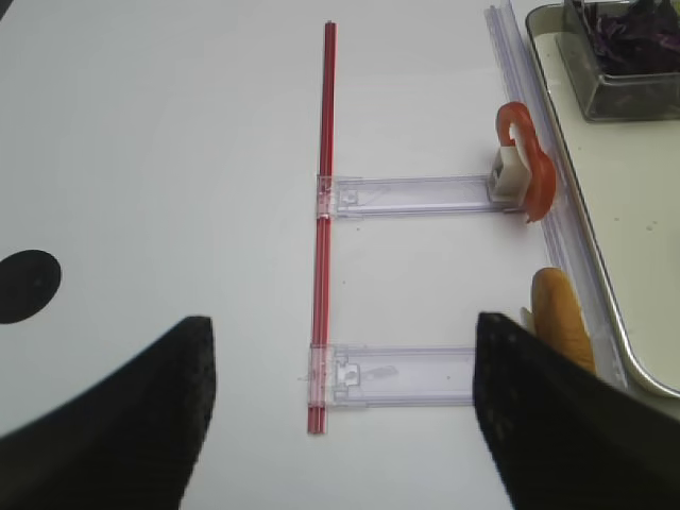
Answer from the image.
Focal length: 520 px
Please report the left/right offset of the cream tray near (596, 214) from the gripper. -> right 18.5 cm
How much lateral travel brings the tool tip in line with the red strip near (324, 214)? -> left 1.1 cm
